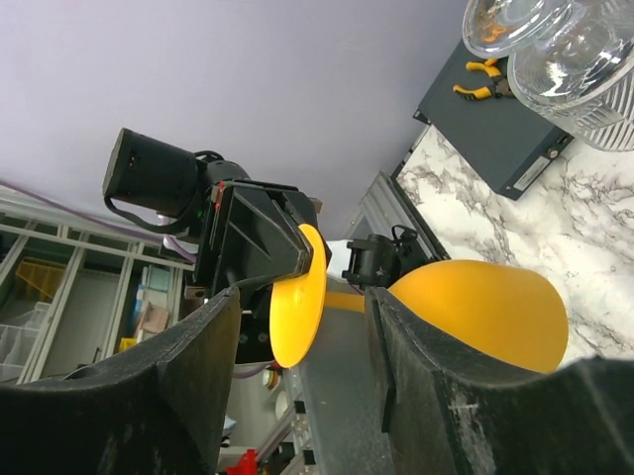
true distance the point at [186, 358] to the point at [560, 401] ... 72 mm
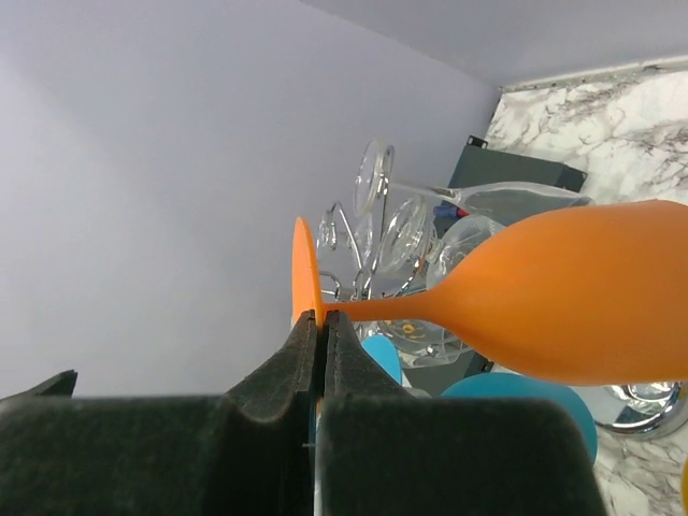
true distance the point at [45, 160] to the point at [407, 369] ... 754 mm
